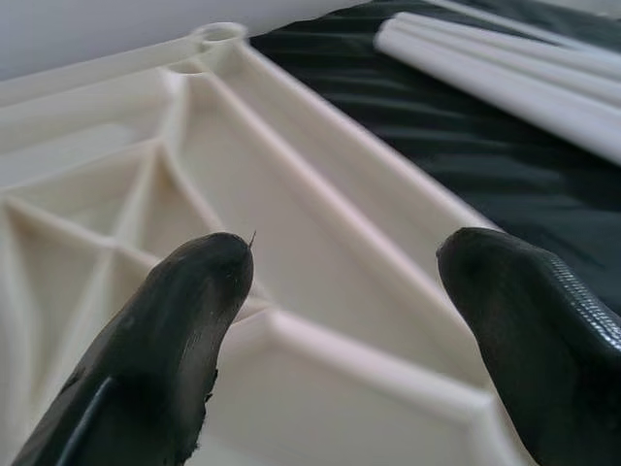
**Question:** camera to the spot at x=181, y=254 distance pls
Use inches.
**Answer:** about 3 in

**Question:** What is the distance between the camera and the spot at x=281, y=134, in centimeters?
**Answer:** about 31 cm

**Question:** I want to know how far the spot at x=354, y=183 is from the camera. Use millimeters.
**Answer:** about 260 mm

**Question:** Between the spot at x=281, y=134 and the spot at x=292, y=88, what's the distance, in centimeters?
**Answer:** about 5 cm

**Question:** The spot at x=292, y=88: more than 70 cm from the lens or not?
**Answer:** no

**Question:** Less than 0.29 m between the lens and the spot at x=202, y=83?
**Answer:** no

